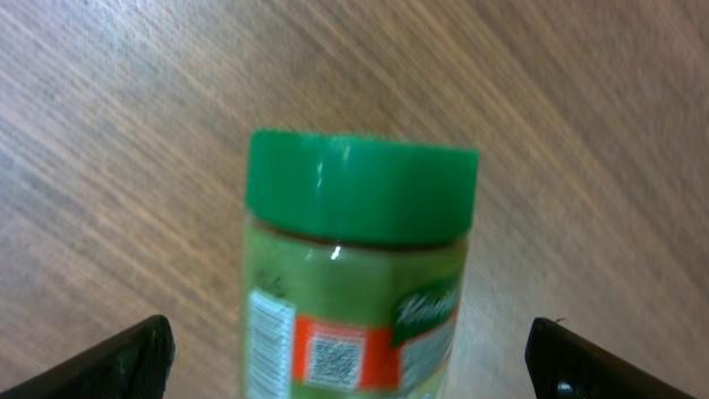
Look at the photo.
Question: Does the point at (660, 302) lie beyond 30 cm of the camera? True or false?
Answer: false

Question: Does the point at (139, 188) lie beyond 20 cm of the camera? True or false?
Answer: false

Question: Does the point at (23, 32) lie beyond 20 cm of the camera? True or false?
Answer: false

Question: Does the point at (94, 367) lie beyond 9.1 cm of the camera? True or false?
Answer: false

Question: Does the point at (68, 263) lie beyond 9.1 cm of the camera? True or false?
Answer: true

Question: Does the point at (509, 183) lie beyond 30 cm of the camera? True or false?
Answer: false

